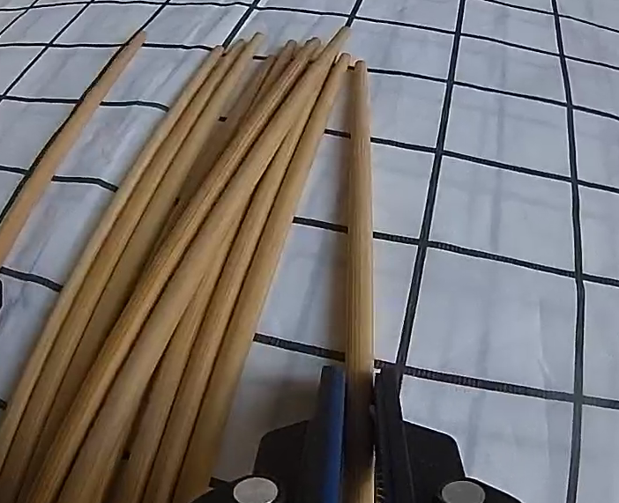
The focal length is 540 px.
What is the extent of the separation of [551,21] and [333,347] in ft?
0.631

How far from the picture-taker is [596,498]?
0.105m

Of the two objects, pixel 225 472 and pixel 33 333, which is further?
pixel 33 333

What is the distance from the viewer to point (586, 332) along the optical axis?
13.1cm

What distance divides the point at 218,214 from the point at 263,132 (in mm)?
35

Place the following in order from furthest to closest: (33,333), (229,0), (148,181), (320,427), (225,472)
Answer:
(229,0), (148,181), (33,333), (225,472), (320,427)

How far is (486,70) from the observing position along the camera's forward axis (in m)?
0.196

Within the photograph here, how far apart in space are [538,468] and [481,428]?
17mm

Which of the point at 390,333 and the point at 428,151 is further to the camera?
the point at 428,151

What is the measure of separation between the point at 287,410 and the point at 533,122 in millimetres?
131

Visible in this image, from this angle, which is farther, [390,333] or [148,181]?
[148,181]

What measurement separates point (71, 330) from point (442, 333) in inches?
3.83

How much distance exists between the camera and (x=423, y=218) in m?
0.156

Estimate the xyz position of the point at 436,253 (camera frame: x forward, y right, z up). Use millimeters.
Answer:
(148, 35, 0)

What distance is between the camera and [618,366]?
0.124 m

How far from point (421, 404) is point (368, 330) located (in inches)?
0.88

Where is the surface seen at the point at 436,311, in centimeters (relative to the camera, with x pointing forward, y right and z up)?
(13.7, 3.3, -1.6)

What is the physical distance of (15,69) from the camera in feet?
0.714

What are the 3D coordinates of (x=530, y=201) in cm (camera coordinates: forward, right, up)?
(15.8, 6.8, 1.6)

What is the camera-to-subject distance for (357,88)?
18.8 centimetres

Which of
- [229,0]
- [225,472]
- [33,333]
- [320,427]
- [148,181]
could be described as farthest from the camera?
[229,0]

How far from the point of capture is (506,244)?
0.489 feet

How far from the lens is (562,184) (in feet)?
0.529
